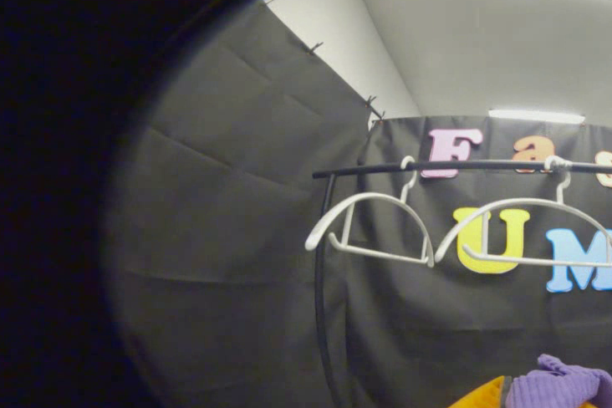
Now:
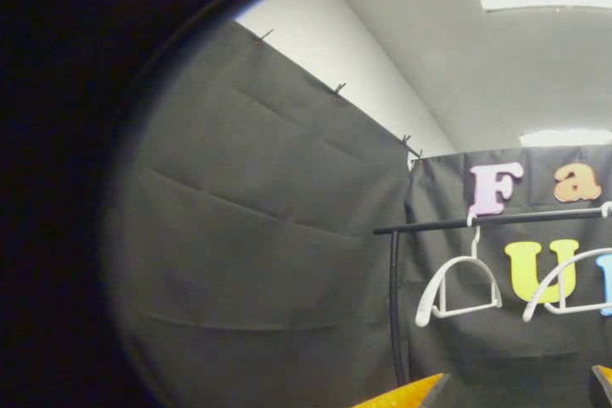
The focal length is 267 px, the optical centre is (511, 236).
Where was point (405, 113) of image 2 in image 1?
[378, 79]
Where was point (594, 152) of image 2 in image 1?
[558, 129]
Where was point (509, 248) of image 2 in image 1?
[458, 213]
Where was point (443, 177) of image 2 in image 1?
[401, 139]
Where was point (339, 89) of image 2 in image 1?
[315, 48]
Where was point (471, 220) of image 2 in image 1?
[405, 163]
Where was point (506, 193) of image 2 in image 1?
[461, 158]
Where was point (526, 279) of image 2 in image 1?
[470, 247]
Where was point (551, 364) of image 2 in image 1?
[489, 339]
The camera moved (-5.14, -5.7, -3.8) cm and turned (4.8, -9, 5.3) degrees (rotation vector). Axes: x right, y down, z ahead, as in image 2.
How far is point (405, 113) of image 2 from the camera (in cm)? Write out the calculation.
Match in image 1: (378, 79)
Lens distortion: too large to triangulate
Estimated depth ≈ 198.5 cm
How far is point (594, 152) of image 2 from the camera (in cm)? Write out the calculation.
Match in image 1: (558, 129)
Lens distortion: too large to triangulate
Estimated depth ≈ 135.6 cm
